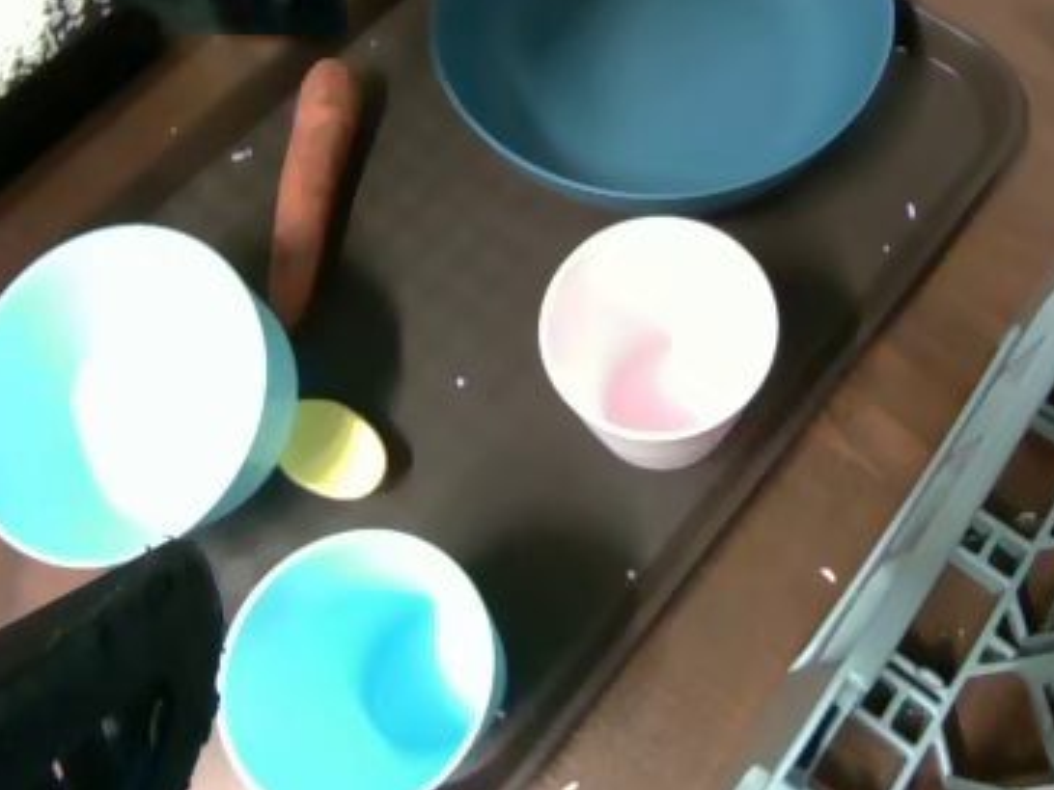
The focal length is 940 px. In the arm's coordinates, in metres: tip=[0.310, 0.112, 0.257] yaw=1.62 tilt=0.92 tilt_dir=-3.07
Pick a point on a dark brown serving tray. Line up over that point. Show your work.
Dark brown serving tray: pixel (577, 533)
Going straight down, the gripper lands at: (683, 729)
Offset right in the picture ~ -0.040 m
Offset up in the picture ~ 0.067 m
Picture right, in the arm's axes = (cos(yaw), sin(yaw)) = (cos(1.62), sin(1.62)) = (-0.049, 0.999)
Picture up, in the arm's axes = (-sin(yaw), cos(yaw)) = (-0.999, -0.049)
Move = offset right * picture right + offset up * picture up = -0.040 * (-0.049, 0.999) + 0.067 * (-0.999, -0.049) = (-0.065, -0.043) m
Target = tip + move = (0.310, 0.112) + (-0.065, -0.043) = (0.245, 0.069) m
Length of the move = sqrt((-0.065)**2 + (-0.043)**2) = 0.078 m
Lined up before moving (within 0.02 m)? 0.078 >= 0.02, so no
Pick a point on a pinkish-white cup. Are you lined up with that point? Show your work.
Pinkish-white cup: pixel (661, 319)
Going straight down, the gripper lands at: (683, 729)
Offset right in the picture ~ -0.008 m
Offset up in the picture ~ 0.142 m
Picture right, in the arm's axes = (cos(yaw), sin(yaw)) = (cos(1.62), sin(1.62)) = (-0.049, 0.999)
Picture up, in the arm's axes = (-sin(yaw), cos(yaw)) = (-0.999, -0.049)
Move = offset right * picture right + offset up * picture up = -0.008 * (-0.049, 0.999) + 0.142 * (-0.999, -0.049) = (-0.141, -0.015) m
Target = tip + move = (0.310, 0.112) + (-0.141, -0.015) = (0.169, 0.097) m
Length of the move = sqrt((-0.141)**2 + (-0.015)**2) = 0.142 m
Lined up (within 0.02 m)? 0.142 >= 0.02, so no
